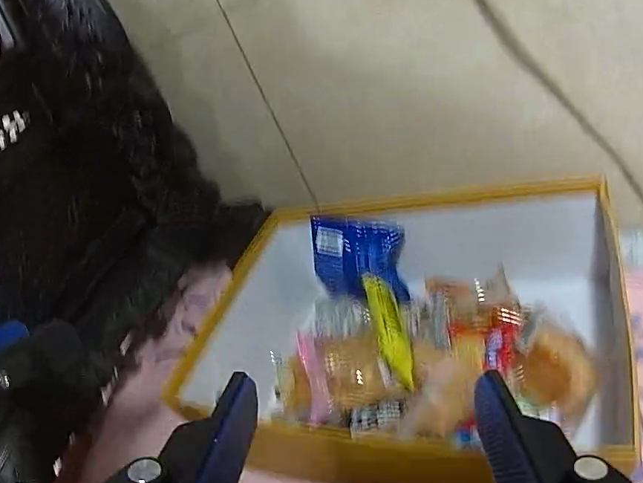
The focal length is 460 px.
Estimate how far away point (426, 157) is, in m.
0.468
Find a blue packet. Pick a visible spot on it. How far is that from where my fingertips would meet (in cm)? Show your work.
Where the fingertips would meet: pixel (373, 391), depth ≈ 12.9 cm
Blue packet: pixel (350, 250), depth ≈ 43.2 cm
Forward = object depth - fingertip depth = 43.2 - 12.9 = 30.3 cm
Right of the fingertips ≈ -1.9 cm
Down from the fingertips ≈ -5.1 cm
Total distance = √(forward² + right² + down²) = √(30.3² + (-1.9)² + (-5.1)²) = 30.8 cm
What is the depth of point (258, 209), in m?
0.519
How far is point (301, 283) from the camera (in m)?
0.496
